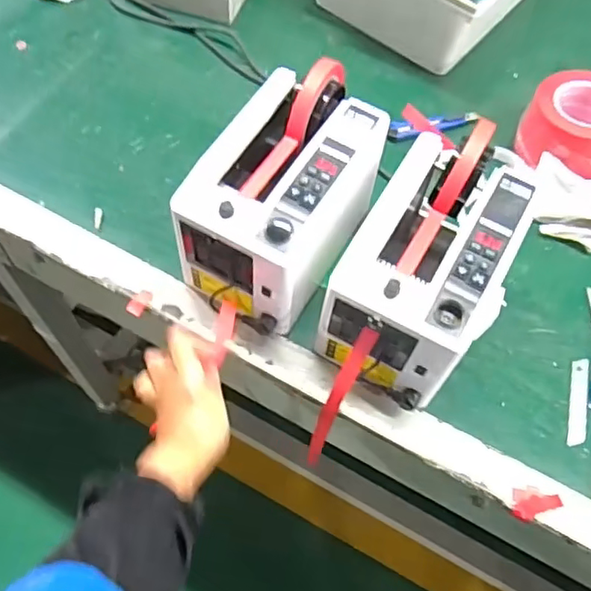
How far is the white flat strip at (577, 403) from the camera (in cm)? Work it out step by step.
Edges: (581, 359), (575, 446)
Actual span ≈ 9.5 cm
Span in pixels = sqrt((581 - 575)^2 + (446 - 359)^2) = 87 px
Focal length ≈ 570 px
Distance = focal length * actual span / span in pixels = 570 * 9.5 / 87 = 62.2 cm
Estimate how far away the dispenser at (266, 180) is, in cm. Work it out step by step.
Edges: (341, 65), (194, 293)
Actual span ≈ 28.2 cm
Span in pixels = sqrt((341 - 194)^2 + (293 - 65)^2) = 271 px
Distance = focal length * actual span / span in pixels = 570 * 28.2 / 271 = 59.3 cm
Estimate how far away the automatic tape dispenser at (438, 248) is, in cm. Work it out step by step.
Edges: (484, 119), (332, 362)
Actual span ≈ 29.4 cm
Span in pixels = sqrt((484 - 332)^2 + (362 - 119)^2) = 287 px
Distance = focal length * actual span / span in pixels = 570 * 29.4 / 287 = 58.4 cm
